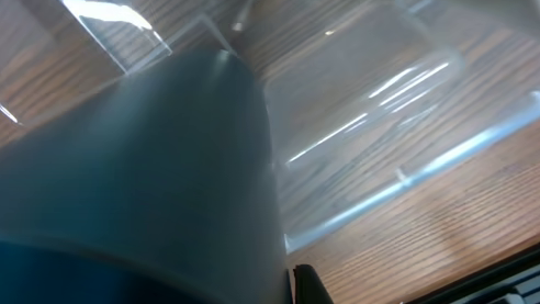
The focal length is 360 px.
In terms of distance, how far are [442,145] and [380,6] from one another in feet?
0.380

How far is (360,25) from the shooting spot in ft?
0.740

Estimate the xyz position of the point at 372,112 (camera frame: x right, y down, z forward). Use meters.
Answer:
(0.074, -0.029, 0.254)

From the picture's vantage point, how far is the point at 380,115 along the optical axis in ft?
0.835

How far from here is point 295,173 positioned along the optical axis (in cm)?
28.1

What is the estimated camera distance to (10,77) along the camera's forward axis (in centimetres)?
25.4

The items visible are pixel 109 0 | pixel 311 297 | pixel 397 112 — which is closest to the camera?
pixel 311 297

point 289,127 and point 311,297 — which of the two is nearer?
point 311,297

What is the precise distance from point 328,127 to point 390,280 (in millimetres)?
172

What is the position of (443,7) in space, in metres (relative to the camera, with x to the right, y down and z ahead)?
(0.110, -0.092, 0.218)

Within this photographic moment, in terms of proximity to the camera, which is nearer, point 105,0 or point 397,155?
point 105,0

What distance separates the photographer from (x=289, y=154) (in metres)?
0.273

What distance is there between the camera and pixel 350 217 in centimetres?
29.9

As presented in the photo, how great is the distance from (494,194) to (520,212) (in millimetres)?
34

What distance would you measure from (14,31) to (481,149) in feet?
1.107

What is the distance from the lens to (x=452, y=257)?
31.6 cm

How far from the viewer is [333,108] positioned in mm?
253

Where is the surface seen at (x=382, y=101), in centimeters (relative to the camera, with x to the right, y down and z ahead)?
(8.0, -3.6, 24.9)

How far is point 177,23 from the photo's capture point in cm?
23.0

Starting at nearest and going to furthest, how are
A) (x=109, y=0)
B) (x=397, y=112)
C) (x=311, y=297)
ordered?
1. (x=311, y=297)
2. (x=109, y=0)
3. (x=397, y=112)

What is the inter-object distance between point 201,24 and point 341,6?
90 millimetres

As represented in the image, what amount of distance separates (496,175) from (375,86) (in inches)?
5.08
